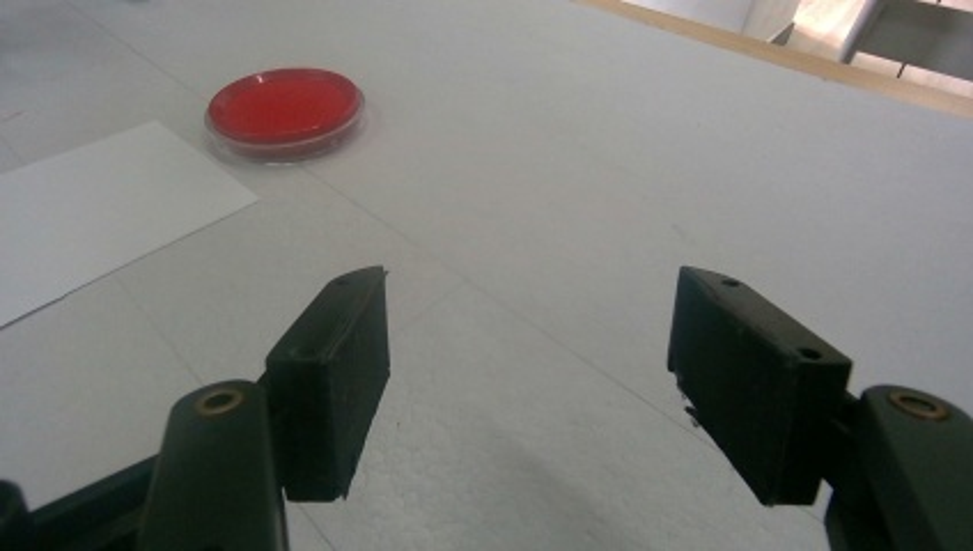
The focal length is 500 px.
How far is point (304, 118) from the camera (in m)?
0.249
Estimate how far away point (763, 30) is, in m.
1.611
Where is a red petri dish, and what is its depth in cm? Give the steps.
Pixel: (285, 113)
Endpoints: (207, 114), (359, 114)
Size in the image = 359 − 207 = 152 px
Actual size ≈ 7.5 cm
Distance = focal length × actual size ÷ size in the image = 500 × 7.5 ÷ 152 = 24.7 cm
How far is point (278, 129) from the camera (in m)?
0.240
